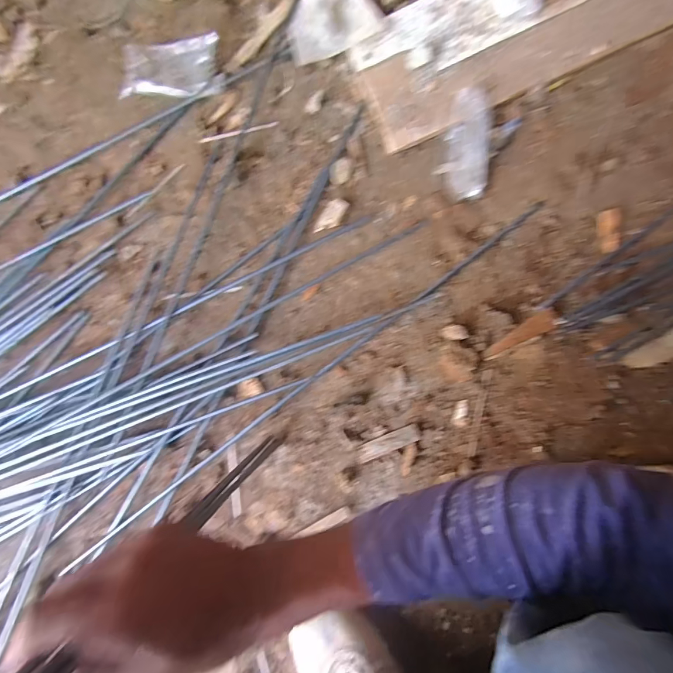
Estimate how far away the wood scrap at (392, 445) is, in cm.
47.9
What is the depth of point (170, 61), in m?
0.49
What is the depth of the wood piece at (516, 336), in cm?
46.3
